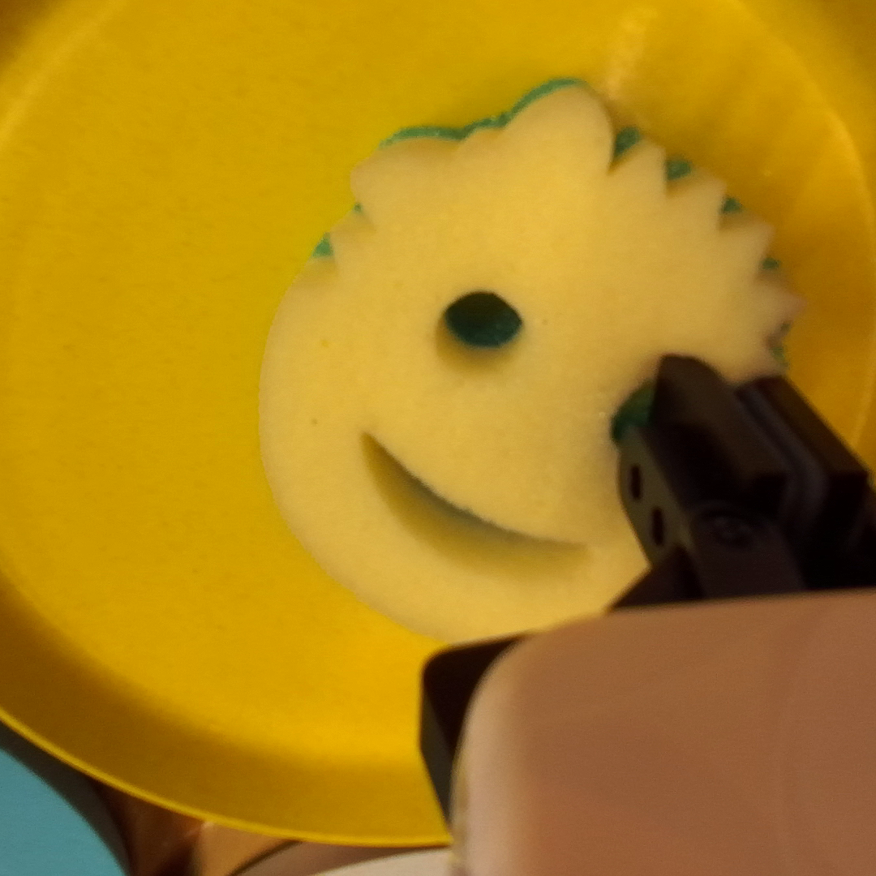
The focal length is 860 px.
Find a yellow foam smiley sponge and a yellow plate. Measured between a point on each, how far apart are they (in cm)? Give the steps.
Yellow foam smiley sponge: pixel (531, 266), depth: about 14.4 cm
Yellow plate: pixel (77, 193), depth: about 17.6 cm
Gap in the image plane: about 8.9 cm
Depth gap = 17.6 - 14.4 = 3.2 cm
Straight-line distance = sqrt(gap in the image plane^2 + depth gap^2) = sqrt(8.9^2 + 3.2^2) = 9.5 cm
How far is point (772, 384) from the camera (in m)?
0.137
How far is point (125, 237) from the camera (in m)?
0.180
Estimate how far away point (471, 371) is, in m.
0.154
